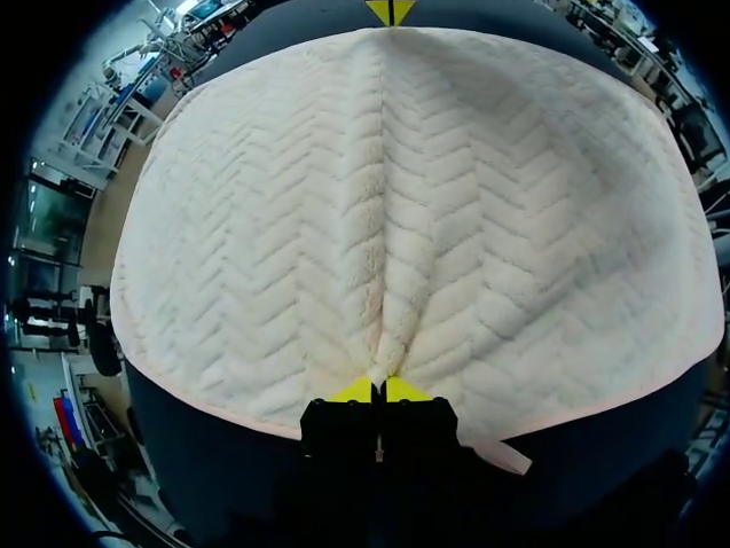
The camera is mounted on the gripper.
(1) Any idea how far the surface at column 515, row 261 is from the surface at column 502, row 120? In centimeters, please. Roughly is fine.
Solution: About 9 centimeters
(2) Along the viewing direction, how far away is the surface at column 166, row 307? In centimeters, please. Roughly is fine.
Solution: About 13 centimeters
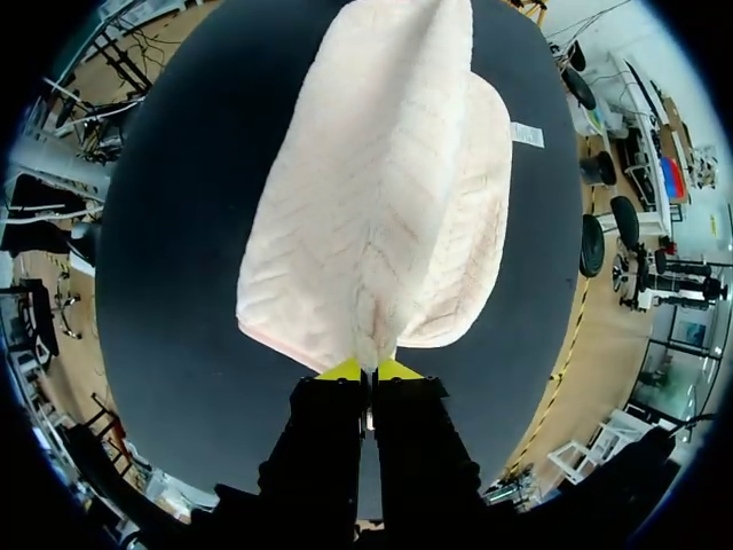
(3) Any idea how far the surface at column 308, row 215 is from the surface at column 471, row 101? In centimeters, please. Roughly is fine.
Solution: About 22 centimeters
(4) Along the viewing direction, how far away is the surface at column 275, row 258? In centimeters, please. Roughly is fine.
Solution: About 17 centimeters
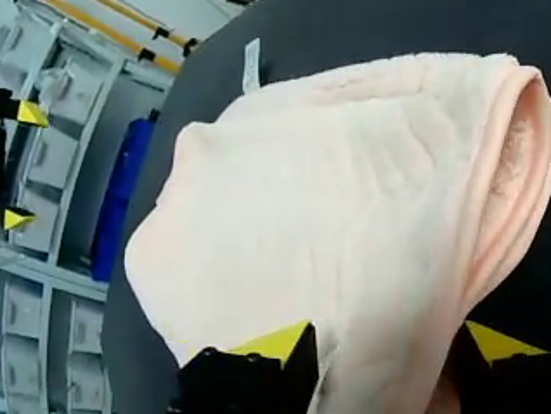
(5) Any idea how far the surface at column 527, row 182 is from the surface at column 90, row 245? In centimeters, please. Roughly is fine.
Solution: About 234 centimeters
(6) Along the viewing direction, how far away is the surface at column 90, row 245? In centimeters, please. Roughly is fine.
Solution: About 206 centimeters
